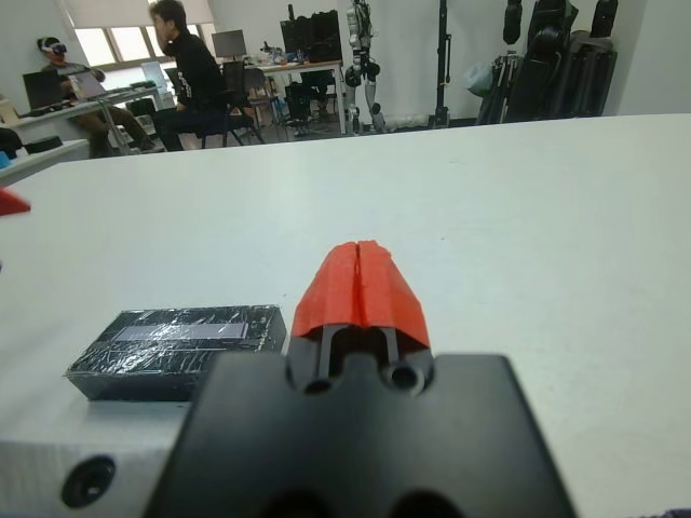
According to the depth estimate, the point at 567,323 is 0.198 meters from the camera.
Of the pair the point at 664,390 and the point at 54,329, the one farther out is the point at 54,329.
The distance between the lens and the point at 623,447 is 0.138 meters.
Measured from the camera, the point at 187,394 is 0.180 meters away.
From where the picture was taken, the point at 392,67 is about 3.053 meters away.
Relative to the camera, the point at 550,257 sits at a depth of 0.255 meters.
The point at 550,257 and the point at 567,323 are 0.076 meters apart.
